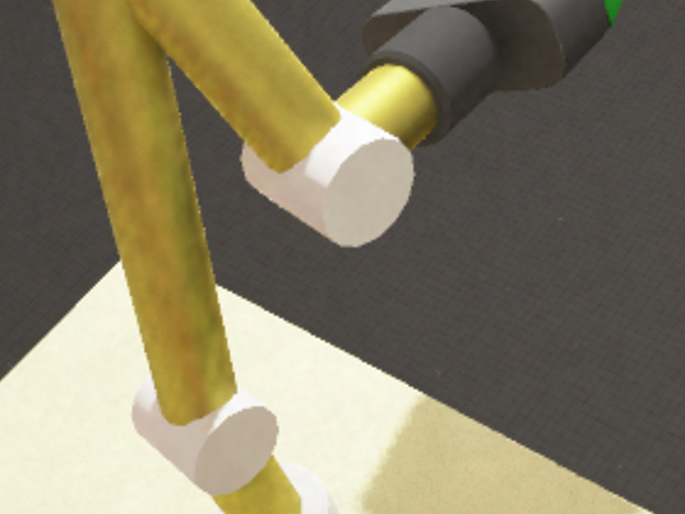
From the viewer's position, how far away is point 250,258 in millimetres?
2242

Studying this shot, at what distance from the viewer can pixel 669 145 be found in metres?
2.119

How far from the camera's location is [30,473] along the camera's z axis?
1.068 metres

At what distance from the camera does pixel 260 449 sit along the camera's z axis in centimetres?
84.8

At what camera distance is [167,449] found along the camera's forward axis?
0.835 metres

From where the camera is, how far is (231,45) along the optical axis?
0.655 m

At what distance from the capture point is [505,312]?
201.8 centimetres

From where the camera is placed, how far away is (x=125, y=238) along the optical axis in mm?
741
